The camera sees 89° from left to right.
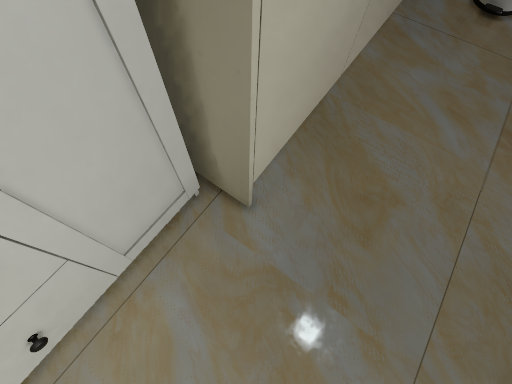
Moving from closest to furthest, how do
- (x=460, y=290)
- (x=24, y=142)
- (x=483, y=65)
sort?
(x=24, y=142)
(x=460, y=290)
(x=483, y=65)

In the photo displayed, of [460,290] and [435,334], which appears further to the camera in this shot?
[460,290]

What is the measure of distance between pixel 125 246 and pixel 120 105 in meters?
0.41

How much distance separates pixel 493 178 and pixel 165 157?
1221mm

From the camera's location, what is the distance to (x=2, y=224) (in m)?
0.38

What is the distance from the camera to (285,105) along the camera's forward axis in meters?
0.66

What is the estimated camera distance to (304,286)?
822 mm

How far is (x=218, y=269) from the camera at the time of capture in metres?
0.84

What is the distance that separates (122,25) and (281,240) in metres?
0.71

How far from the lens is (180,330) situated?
2.484 ft

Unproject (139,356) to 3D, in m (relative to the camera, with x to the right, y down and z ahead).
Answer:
(-0.325, 0.459, 0.726)

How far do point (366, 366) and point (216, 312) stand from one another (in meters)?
0.45

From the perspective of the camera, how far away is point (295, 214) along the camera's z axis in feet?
3.05

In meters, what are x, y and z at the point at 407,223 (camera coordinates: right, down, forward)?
(0.541, 0.112, 0.928)

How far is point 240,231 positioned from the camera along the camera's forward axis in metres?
0.90

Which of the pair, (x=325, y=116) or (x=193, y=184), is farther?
(x=325, y=116)

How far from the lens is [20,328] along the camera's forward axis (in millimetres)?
531

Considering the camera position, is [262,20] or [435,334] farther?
[435,334]

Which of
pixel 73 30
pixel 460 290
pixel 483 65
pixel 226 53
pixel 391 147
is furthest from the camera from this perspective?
pixel 483 65

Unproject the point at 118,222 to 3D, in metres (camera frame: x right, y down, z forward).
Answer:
(-0.331, 0.073, 0.625)

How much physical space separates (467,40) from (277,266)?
161.4cm

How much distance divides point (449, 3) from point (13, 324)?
7.857 feet

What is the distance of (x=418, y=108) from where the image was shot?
1.18 m
